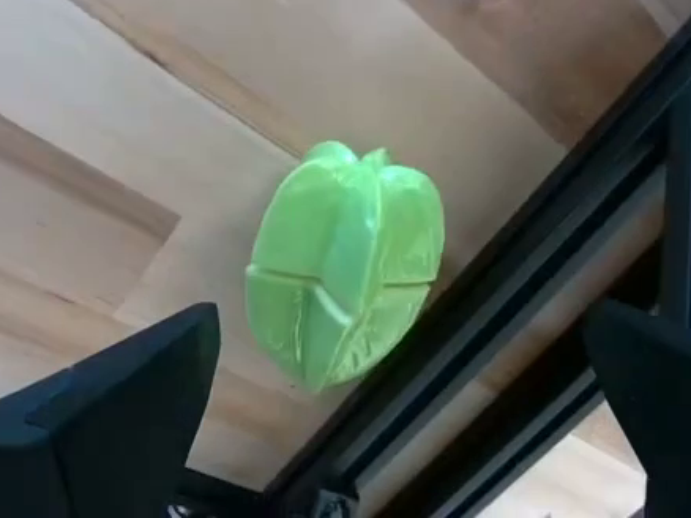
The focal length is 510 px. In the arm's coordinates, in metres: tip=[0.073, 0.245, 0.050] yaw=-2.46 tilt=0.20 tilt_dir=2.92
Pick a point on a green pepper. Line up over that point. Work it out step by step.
Green pepper: at (349, 267)
Spot straight below the gripper: (388, 265)
Gap right in the picture ≈ -0.010 m
Gap up in the picture ≈ 0.000 m
Picture right, in the arm's axes = (cos(yaw), sin(yaw)) = (cos(-2.46), sin(-2.46)) = (-0.777, -0.630)
Picture up, in the arm's axes = (-sin(yaw), cos(yaw)) = (0.630, -0.777)
Move = gap right × picture right + gap up × picture up = -0.010 × (-0.777, -0.630) + 0.000 × (0.630, -0.777) = (0.008, 0.006) m
New position = tip + move = (0.073, 0.245) + (0.008, 0.006) = (0.081, 0.251) m
Length of the move = √(0.008² + 0.006²) = 0.010 m
Already lined up (within 0.02 m)? 0.010 < 0.02, so yes
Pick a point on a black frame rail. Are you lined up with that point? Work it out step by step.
Black frame rail: at (557, 267)
Spot straight below the gripper: (388, 265)
Gap right in the picture ≈ 0.060 m
Gap up in the picture ≈ -0.019 m
Picture right, in the arm's axes = (cos(yaw), sin(yaw)) = (cos(-2.46), sin(-2.46)) = (-0.777, -0.630)
Picture up, in the arm's axes = (-sin(yaw), cos(yaw)) = (0.630, -0.777)
Move = gap right × picture right + gap up × picture up = 0.060 × (-0.777, -0.630) + (-0.019) × (0.630, -0.777) = (-0.059, -0.023) m
New position = tip + move = (0.073, 0.245) + (-0.059, -0.023) = (0.014, 0.222) m
Length of the move = √((-0.059)² + (-0.023)²) = 0.063 m
Lined up (within 0.02 m)? 0.063 ≥ 0.02, so no
